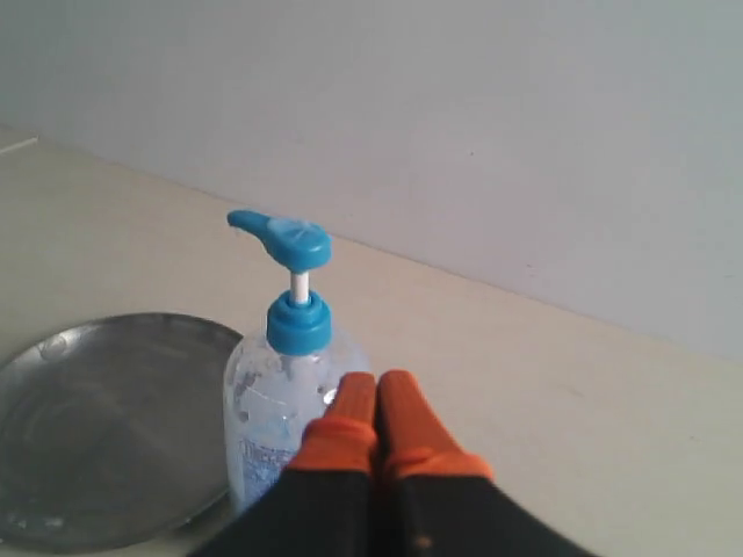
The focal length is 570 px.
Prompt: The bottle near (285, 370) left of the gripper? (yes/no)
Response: Yes

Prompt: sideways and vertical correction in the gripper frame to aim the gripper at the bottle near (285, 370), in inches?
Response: Left by 1.8in and down by 3.5in

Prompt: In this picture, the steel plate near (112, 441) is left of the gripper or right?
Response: Left

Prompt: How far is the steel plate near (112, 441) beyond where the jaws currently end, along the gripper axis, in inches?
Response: 11.4in

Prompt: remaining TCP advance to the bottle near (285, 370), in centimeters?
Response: 16.2cm

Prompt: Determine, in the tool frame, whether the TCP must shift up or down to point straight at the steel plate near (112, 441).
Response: Down

